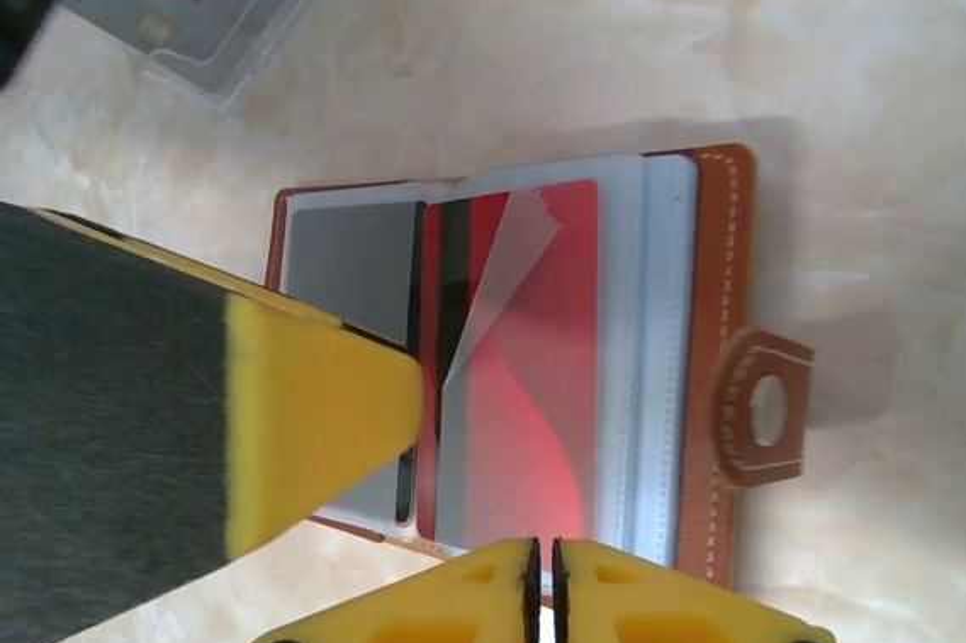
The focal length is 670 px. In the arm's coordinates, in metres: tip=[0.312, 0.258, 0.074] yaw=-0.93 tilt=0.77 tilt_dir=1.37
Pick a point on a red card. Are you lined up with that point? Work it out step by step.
Red card: pixel (510, 363)
Going straight down, the gripper lands at: (680, 513)
Offset right in the image: about -0.039 m
Offset up in the image: about 0.031 m
Image right, in the arm's axes = (cos(yaw), sin(yaw)) = (cos(-0.93), sin(-0.93)) = (0.598, -0.802)
Image up, in the arm's axes = (-sin(yaw), cos(yaw)) = (0.802, 0.598)
Move = offset right * image right + offset up * image up = -0.039 * (0.598, -0.802) + 0.031 * (0.802, 0.598) = (0.002, 0.050) m
New position = tip + move = (0.312, 0.258) + (0.002, 0.050) = (0.314, 0.308) m
Distance to move = sqrt(0.002^2 + 0.050^2) = 0.050 m
Lined up (within 0.02 m)? 0.050 >= 0.02, so no
